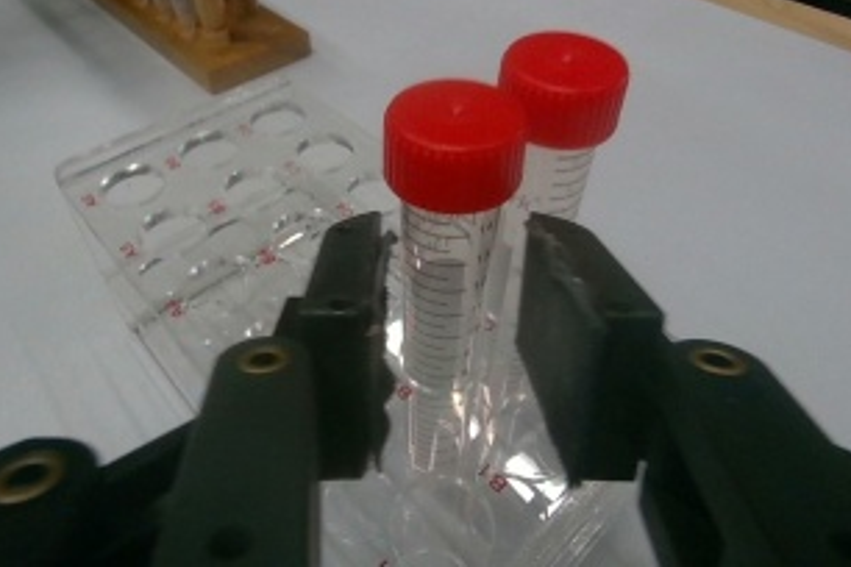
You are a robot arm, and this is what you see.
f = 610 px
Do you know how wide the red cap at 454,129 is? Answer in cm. Close to 1.9 cm.
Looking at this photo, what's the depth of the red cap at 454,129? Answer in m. Approximately 0.084 m.
